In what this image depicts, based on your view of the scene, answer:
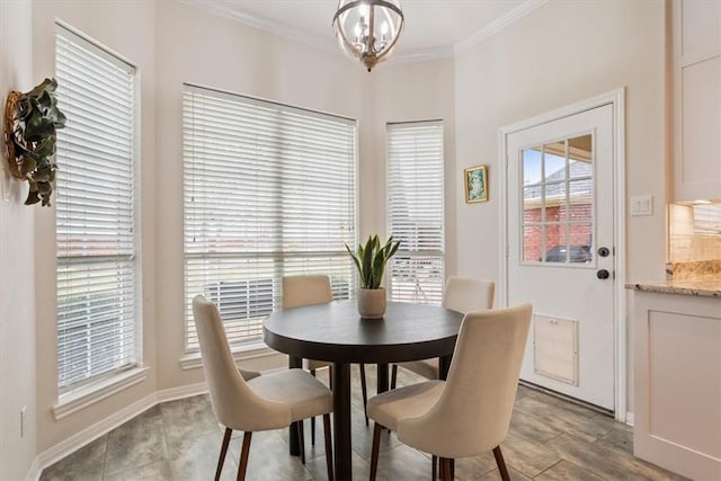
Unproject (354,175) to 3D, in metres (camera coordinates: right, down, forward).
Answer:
(-0.06, -0.64, 3.70)

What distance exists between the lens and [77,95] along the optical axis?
2184mm

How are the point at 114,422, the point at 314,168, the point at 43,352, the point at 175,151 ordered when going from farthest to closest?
the point at 314,168 → the point at 175,151 → the point at 114,422 → the point at 43,352

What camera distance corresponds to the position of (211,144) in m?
2.97

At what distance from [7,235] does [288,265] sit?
203 cm

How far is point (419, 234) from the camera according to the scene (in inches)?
145

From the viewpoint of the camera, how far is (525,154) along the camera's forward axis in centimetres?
298

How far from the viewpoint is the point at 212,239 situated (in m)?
2.97

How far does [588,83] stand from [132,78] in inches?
122

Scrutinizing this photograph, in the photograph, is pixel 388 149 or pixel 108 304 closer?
pixel 108 304

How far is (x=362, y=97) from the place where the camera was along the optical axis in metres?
3.69

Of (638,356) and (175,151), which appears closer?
(638,356)

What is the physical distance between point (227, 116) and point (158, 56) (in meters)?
0.60

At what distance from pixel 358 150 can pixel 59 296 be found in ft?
8.55

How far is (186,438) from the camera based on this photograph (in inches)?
86.4

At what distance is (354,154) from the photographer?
12.1 ft

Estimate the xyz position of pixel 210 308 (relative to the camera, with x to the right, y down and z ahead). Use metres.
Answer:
(-0.57, 0.26, 1.43)

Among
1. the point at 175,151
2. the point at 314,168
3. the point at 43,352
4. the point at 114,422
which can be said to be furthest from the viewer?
the point at 314,168

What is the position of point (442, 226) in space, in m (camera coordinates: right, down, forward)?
(0.79, -0.13, 3.63)

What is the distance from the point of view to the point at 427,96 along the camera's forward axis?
3627mm

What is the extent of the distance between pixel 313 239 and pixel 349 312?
147 centimetres

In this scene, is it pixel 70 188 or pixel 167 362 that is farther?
pixel 167 362

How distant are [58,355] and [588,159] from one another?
3456 mm
